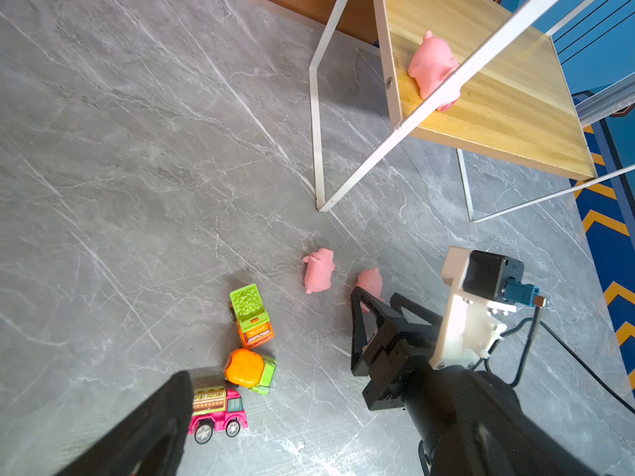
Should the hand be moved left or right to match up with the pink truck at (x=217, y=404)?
left
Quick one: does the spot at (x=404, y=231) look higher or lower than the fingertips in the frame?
higher
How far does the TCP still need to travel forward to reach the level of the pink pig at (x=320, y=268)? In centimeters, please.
17.5
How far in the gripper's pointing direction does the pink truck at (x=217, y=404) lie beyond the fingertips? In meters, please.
0.076
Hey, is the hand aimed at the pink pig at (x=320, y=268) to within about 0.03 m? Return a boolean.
false
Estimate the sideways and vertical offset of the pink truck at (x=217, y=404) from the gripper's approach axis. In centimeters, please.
left 8.6, down 12.7
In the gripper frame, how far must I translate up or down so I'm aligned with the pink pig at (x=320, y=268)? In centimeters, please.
down 7.0
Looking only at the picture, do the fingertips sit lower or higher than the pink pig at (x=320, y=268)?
lower
